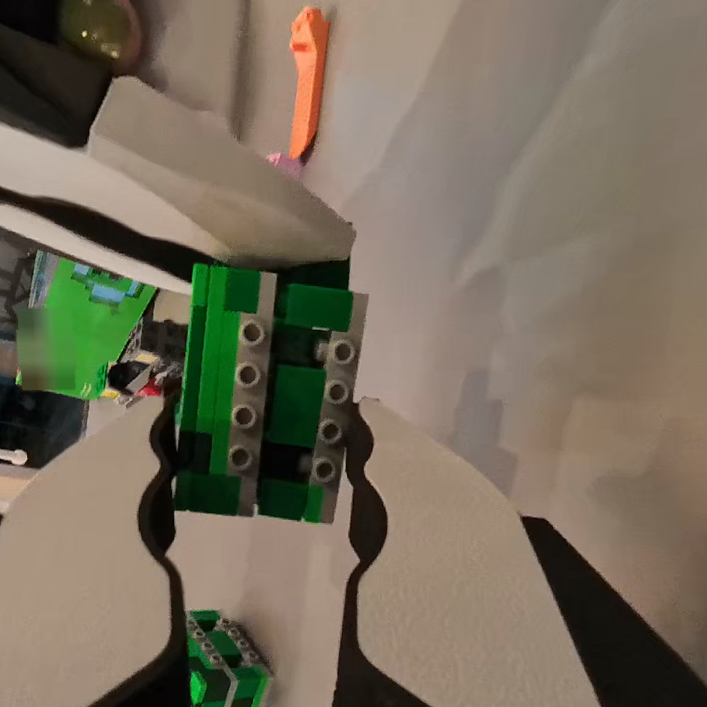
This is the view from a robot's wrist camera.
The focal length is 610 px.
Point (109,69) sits 11.2 cm from the camera.
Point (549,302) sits 16.7 cm from the camera.
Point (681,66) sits 15.8 cm from the camera.
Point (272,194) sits 12.1 cm from the camera.
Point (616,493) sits 13.7 cm from the camera.
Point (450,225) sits 20.7 cm from the camera.
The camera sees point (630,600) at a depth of 12.7 cm.
